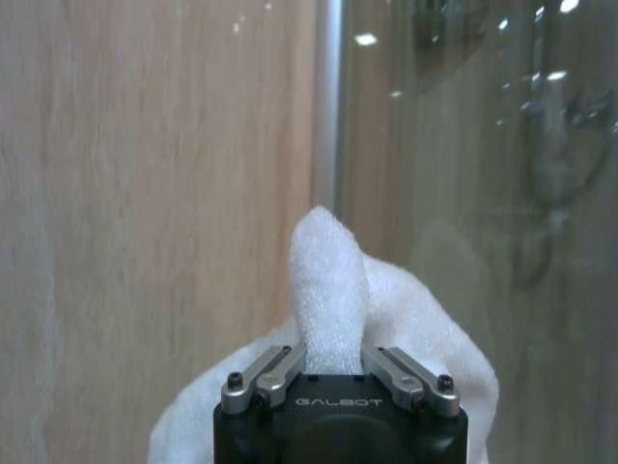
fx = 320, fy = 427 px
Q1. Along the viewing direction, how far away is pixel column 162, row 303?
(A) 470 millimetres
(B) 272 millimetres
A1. B

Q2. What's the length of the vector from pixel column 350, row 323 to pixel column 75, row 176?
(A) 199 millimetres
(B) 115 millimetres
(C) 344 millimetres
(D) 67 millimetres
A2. A

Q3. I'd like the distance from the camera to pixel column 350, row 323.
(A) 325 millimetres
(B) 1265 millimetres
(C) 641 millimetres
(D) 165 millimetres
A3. D

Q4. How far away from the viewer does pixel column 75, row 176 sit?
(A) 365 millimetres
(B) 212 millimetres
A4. B

